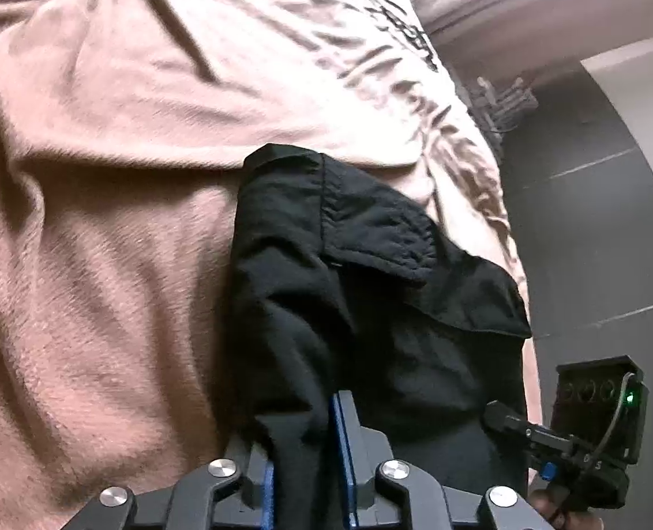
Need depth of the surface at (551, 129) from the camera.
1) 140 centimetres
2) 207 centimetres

1)

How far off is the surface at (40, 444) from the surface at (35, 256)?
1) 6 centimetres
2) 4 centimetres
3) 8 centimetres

1)

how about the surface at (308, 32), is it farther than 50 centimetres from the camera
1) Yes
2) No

2)

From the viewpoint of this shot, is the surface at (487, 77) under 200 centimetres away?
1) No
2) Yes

2)

